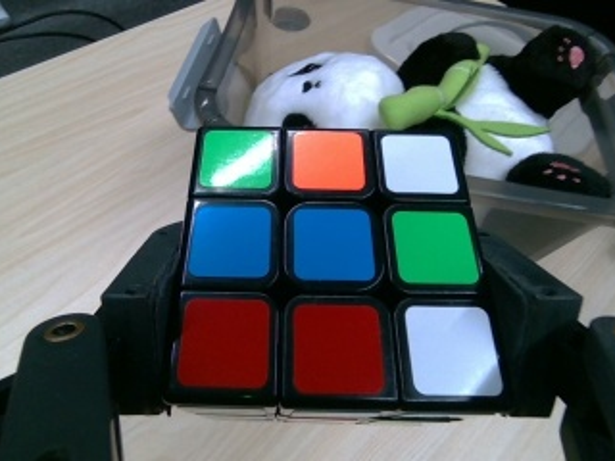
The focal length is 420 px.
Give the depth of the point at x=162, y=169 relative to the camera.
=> 13.2 inches
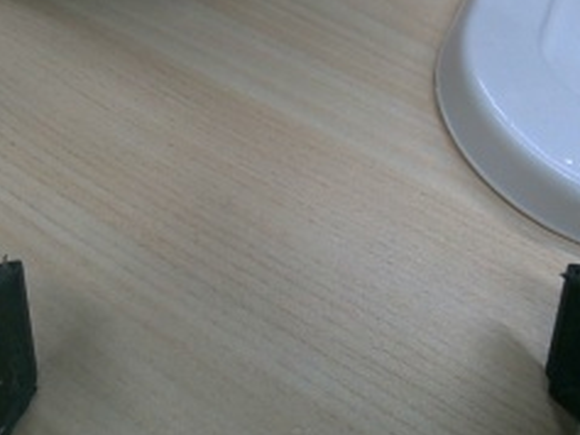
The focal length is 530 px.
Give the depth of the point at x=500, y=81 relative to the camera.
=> 4.7 inches
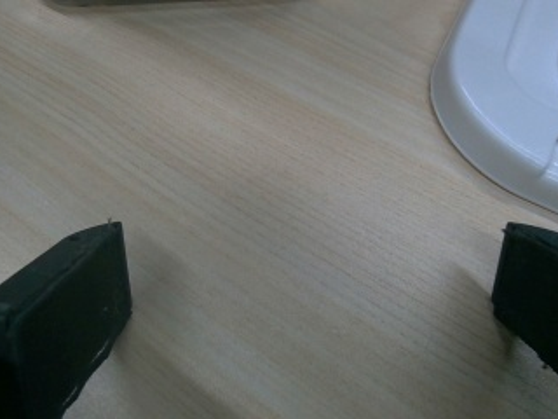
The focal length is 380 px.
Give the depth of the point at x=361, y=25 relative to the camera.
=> 5.8 inches
